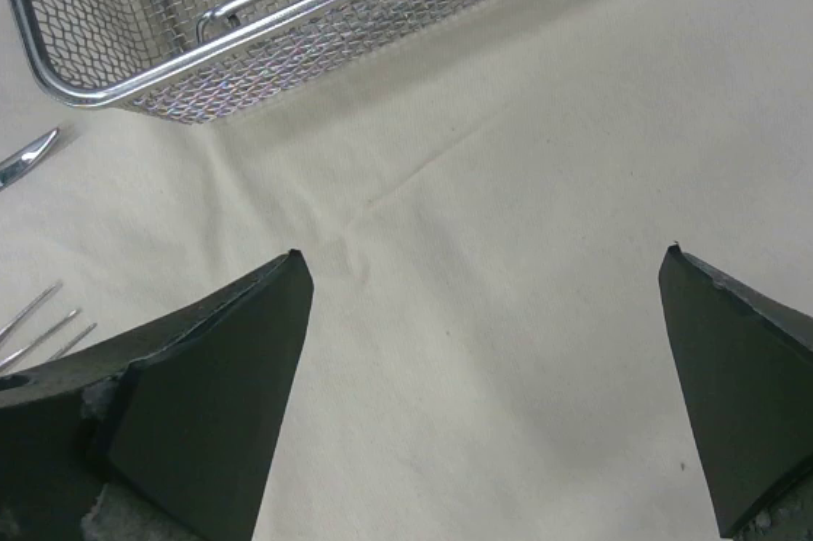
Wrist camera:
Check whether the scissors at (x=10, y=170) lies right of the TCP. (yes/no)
no
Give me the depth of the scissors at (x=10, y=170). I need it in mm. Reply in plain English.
Around 291 millimetres.
